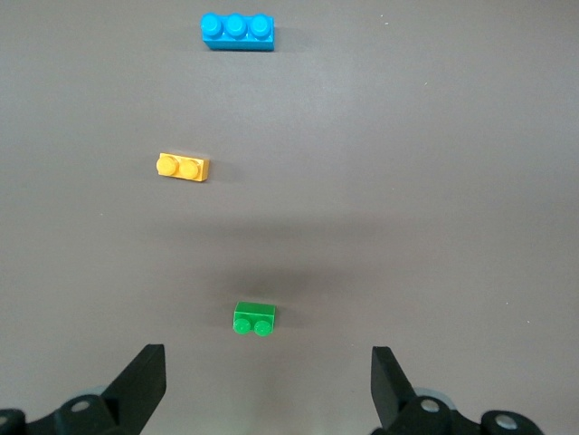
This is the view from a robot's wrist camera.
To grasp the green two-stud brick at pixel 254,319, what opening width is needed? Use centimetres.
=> 4.5
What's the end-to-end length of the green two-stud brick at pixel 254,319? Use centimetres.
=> 6.4
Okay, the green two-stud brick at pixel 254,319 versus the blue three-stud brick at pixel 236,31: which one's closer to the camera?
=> blue three-stud brick
